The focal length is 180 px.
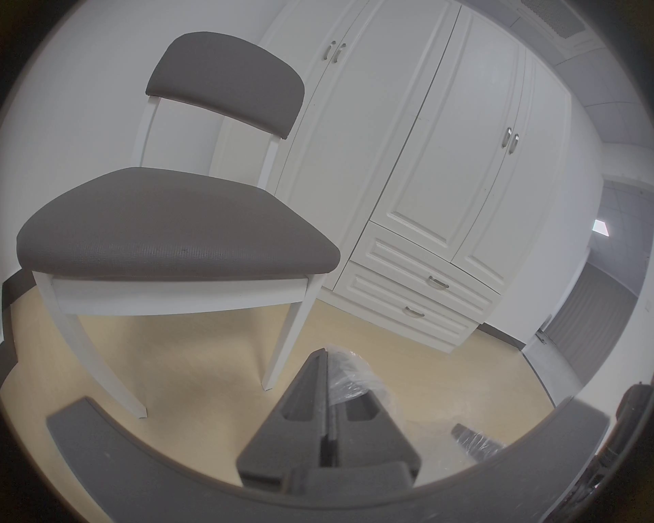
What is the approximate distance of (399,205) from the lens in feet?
2.056

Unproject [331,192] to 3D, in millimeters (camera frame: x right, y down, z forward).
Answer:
(20, -270, 659)

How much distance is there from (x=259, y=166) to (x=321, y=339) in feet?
2.489

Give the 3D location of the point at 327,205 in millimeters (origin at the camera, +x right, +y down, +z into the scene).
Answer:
(2, -226, 681)

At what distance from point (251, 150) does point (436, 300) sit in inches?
41.50

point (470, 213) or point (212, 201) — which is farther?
point (470, 213)

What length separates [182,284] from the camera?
14.1 centimetres

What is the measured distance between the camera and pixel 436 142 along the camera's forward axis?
1.671 ft

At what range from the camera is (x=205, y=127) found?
603mm

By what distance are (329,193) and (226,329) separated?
0.613 meters

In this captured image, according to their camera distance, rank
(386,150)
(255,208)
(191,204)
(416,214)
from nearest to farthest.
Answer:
(191,204) → (255,208) → (386,150) → (416,214)

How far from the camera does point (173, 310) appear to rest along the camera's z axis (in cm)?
14.5

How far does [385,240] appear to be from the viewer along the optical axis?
0.678 meters

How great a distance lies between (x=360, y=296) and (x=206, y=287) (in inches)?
28.18

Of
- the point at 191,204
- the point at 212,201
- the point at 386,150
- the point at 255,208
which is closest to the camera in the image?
the point at 191,204

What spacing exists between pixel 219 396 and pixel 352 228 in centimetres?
69.9

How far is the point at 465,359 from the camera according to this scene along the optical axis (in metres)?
0.843

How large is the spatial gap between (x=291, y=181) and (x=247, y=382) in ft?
2.343

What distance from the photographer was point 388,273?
72.5 centimetres

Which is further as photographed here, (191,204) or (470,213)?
(470,213)

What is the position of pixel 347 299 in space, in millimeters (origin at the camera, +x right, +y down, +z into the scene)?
(100, 180, 834)

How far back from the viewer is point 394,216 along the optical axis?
2.109 feet
